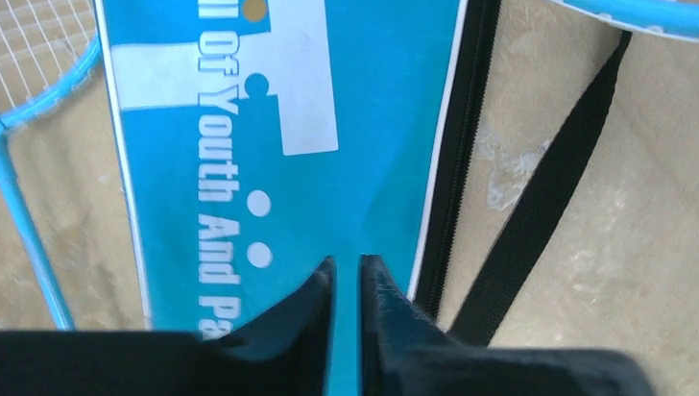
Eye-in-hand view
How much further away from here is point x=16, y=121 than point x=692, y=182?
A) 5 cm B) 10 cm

A

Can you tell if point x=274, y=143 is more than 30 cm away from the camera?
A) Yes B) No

B

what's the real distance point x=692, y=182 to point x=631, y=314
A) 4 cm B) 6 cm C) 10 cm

B

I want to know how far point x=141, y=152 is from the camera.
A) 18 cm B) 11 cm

A

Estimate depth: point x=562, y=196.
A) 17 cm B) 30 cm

A

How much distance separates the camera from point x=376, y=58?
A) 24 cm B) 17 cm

B

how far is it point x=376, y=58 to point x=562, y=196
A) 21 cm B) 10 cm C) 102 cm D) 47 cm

B

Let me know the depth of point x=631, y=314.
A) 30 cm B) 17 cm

B

